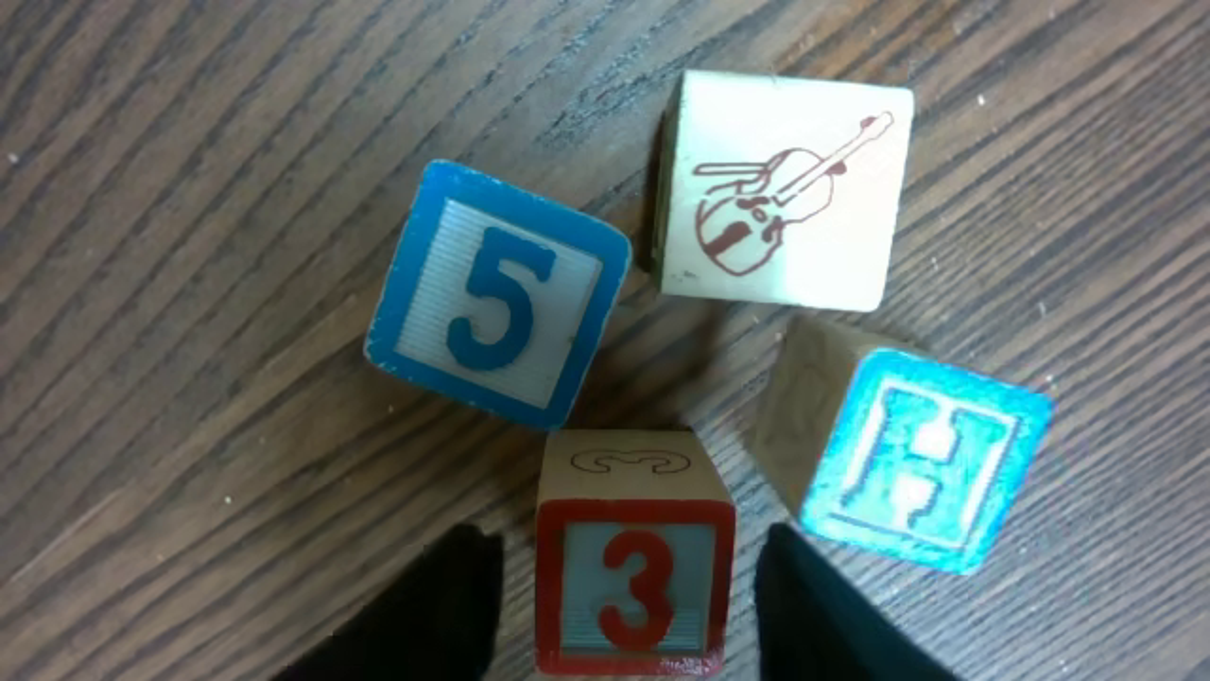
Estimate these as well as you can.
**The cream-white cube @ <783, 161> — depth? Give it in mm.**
81 millimeters

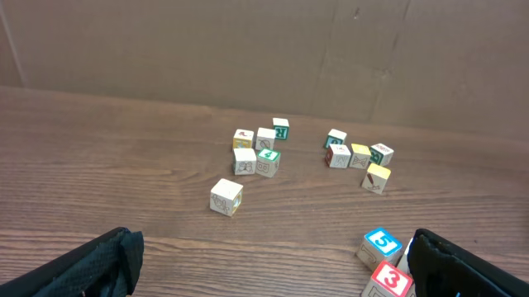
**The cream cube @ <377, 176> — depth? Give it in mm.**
397 millimeters

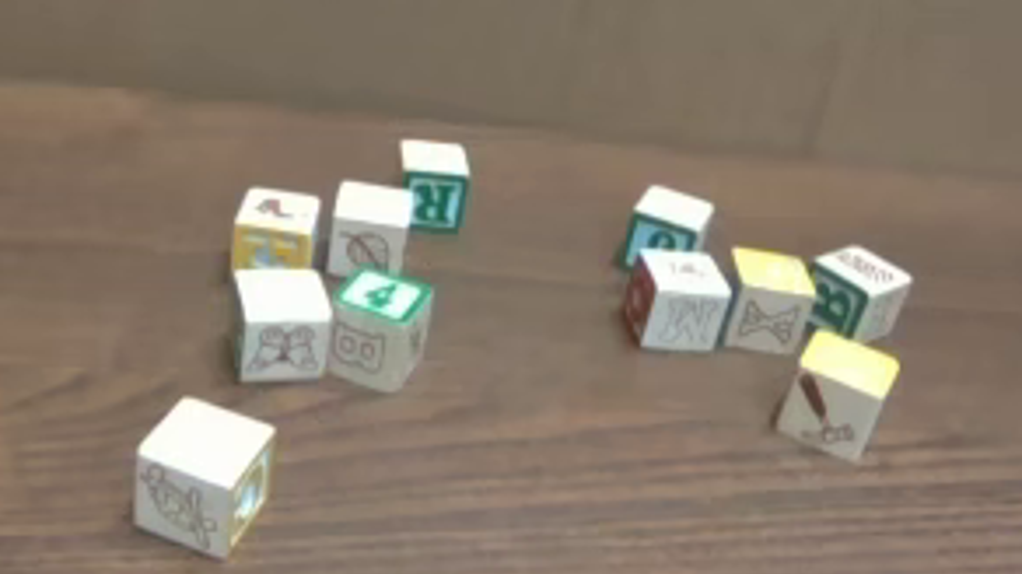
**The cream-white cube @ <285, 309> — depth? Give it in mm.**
392 millimeters

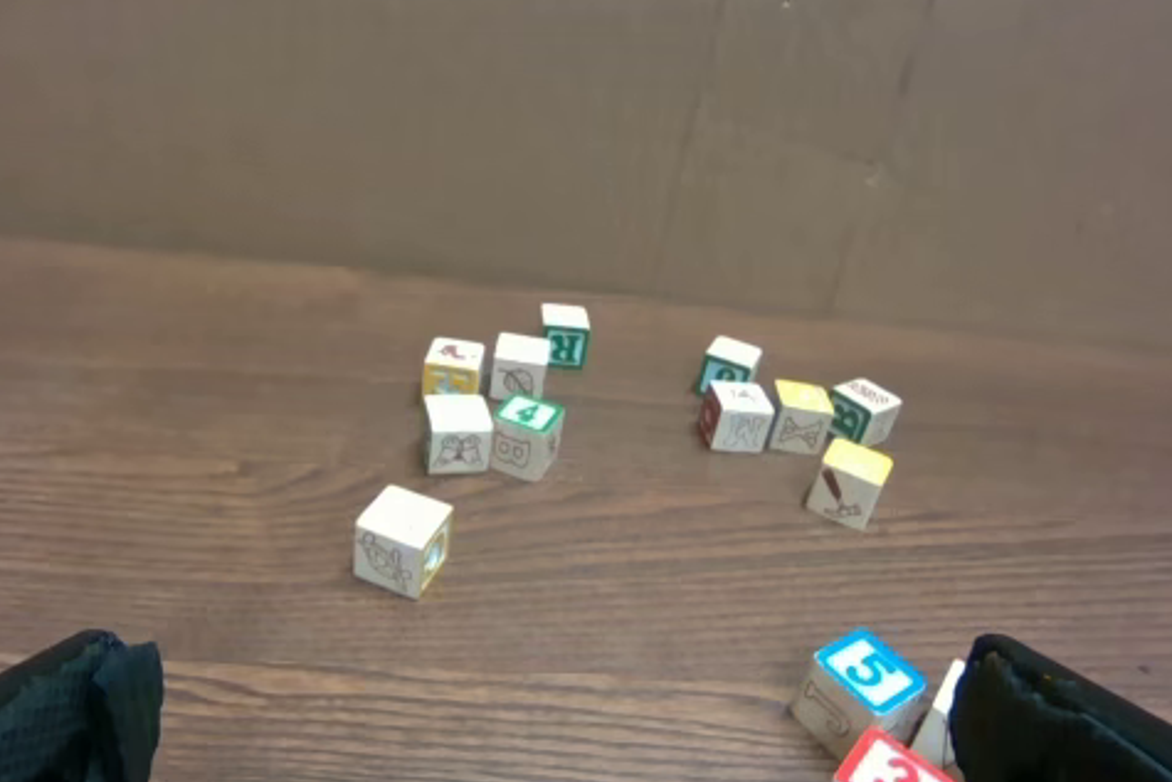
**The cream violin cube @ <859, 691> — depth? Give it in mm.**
278 millimeters

